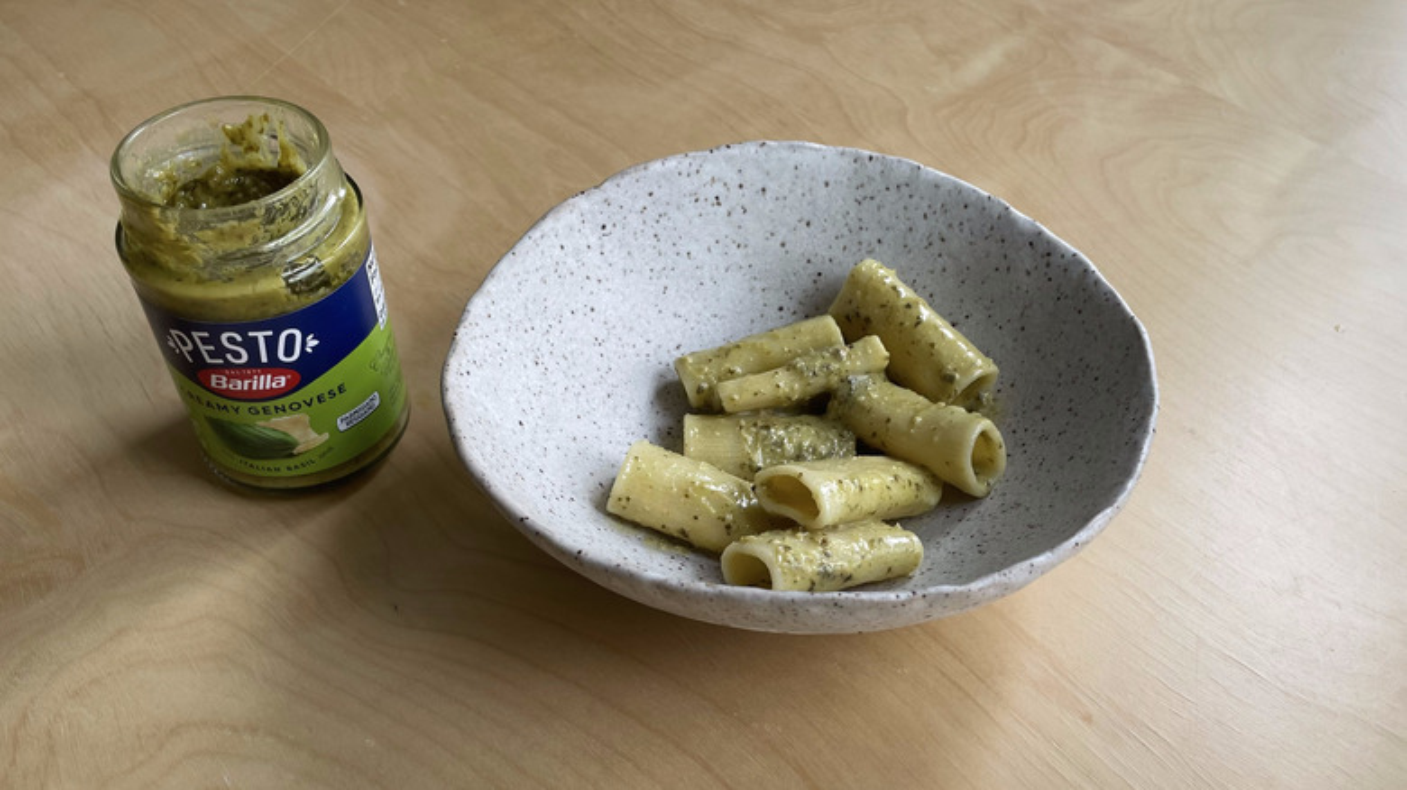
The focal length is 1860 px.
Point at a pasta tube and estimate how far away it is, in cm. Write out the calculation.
Location: (823, 558)
Endpoints: (724, 565), (922, 549)
Apparent size = sqrt((922 - 724)^2 + (565 - 549)^2) = 199 px
Actual size: about 4.9 cm
Distance from the camera = focal length * actual size / apparent size = 1860 * 4.9 / 199 = 45.8 cm
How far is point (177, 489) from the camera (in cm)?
51.0
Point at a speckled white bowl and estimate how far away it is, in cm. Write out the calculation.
Location: (763, 273)
Endpoints: (455, 343), (1153, 386)
Apparent size = sqrt((1153 - 455)^2 + (386 - 343)^2) = 699 px
Actual size: about 19.6 cm
Distance from the camera = focal length * actual size / apparent size = 1860 * 19.6 / 699 = 52.2 cm
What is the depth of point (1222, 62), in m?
0.69
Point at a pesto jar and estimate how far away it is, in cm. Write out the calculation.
Location: (260, 289)
Endpoints: (192, 105), (329, 480)
Apparent size = sqrt((329 - 192)^2 + (480 - 105)^2) = 399 px
Actual size: about 10.1 cm
Distance from the camera = focal length * actual size / apparent size = 1860 * 10.1 / 399 = 47.1 cm
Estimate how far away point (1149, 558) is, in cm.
50.1
